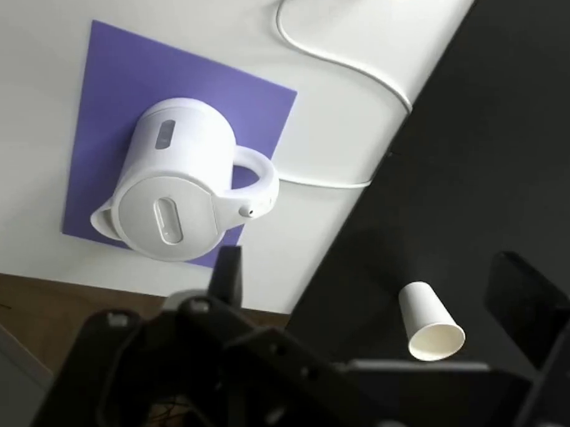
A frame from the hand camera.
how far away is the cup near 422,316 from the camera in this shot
It's about 71.0 centimeters away.

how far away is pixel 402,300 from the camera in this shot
It's about 77.8 centimeters away.

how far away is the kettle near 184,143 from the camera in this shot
It's about 48.7 centimeters away.

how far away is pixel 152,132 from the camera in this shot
It's about 51.4 centimeters away.

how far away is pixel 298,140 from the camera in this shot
It's about 63.3 centimeters away.

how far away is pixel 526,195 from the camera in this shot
It's about 70.5 centimeters away.

